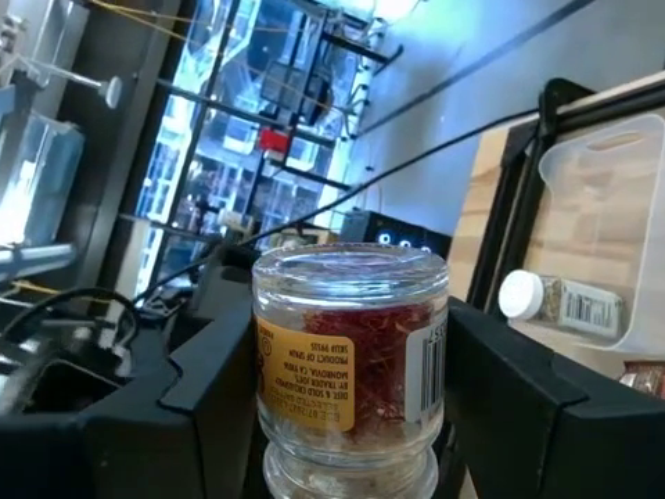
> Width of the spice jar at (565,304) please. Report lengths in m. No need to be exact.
0.04
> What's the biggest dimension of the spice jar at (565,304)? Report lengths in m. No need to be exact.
0.11
